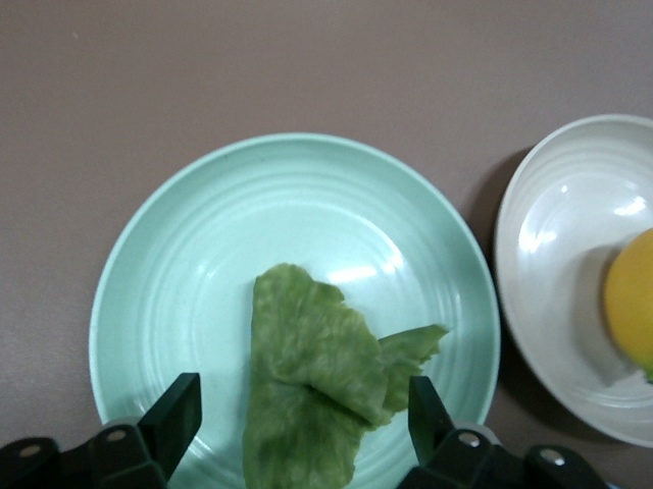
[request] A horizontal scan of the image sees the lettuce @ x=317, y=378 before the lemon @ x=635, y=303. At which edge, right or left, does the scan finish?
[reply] right
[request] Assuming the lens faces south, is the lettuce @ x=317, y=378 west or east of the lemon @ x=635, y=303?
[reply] east
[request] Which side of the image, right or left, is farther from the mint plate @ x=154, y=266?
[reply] right
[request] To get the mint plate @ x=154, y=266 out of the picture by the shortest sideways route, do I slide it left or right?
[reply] left
